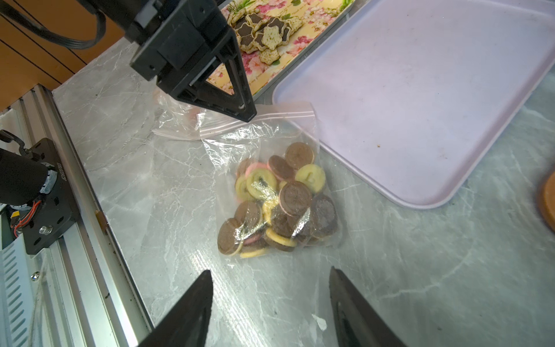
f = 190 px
In this wrist-cam shot, is the floral tray located at (318, 13) right of the fingers?
=> Yes
Are the jaws nearer the lilac plastic tray located at (421, 78) or the bag located at (276, 211)?
=> The bag
wrist view, how much up or down to line the jaws with the floral tray located at (318, 13)?
=> Up 6.4 inches
